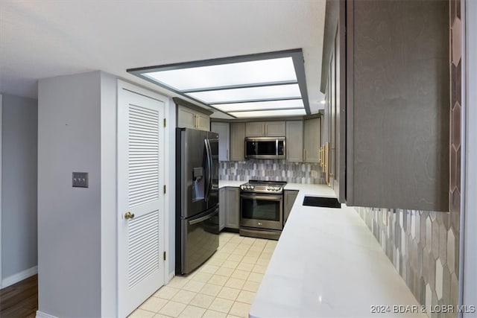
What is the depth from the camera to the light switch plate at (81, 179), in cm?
190.4
